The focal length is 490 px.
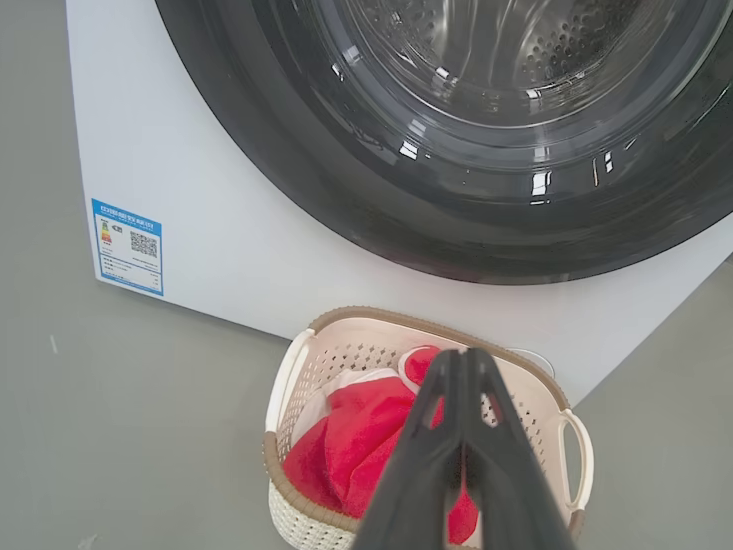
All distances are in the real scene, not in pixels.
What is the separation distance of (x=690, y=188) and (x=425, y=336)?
1.011 feet

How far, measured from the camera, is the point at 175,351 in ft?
1.963

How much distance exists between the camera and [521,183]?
440mm

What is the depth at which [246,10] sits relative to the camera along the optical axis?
0.386 meters

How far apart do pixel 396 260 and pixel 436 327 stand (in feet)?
0.359

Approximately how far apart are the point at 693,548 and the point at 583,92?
703mm

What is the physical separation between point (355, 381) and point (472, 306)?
15.5 centimetres

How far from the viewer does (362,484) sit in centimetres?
41.6

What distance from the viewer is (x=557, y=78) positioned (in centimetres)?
41.3

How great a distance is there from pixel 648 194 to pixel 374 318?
0.992ft

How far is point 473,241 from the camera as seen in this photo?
45.0 cm

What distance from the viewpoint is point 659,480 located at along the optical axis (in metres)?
0.705

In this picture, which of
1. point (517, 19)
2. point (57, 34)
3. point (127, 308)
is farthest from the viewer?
point (57, 34)

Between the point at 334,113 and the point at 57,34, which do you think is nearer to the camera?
the point at 334,113

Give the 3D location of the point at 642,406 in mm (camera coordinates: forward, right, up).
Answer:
(820, 519, -247)

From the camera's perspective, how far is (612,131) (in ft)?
1.330

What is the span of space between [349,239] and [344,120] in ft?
0.361

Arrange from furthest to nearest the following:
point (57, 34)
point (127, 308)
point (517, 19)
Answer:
1. point (57, 34)
2. point (127, 308)
3. point (517, 19)

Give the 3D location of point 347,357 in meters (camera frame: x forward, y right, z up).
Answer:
(0.545, -0.019, -0.092)

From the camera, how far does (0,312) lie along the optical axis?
563 mm

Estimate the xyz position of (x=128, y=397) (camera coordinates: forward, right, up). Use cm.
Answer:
(54.3, -24.3, -12.8)

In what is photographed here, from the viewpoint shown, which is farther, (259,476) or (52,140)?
(52,140)
